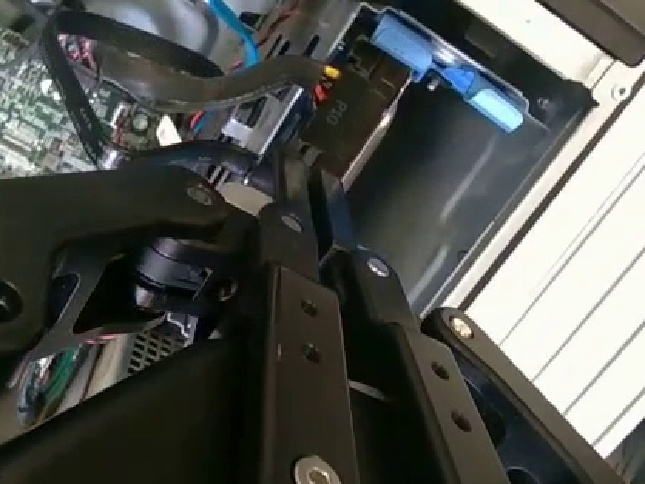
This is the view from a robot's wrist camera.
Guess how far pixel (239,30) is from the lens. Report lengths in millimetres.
Around 189 millimetres.
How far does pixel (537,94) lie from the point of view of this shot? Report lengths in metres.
The depth is 0.176 metres.
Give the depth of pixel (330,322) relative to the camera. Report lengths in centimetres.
9.6 centimetres or so.
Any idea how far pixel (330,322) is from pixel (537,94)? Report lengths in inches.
Straight line: 4.5 inches.
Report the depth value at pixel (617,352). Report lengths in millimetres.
Roughly 419 millimetres.
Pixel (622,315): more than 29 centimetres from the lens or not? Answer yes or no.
Yes
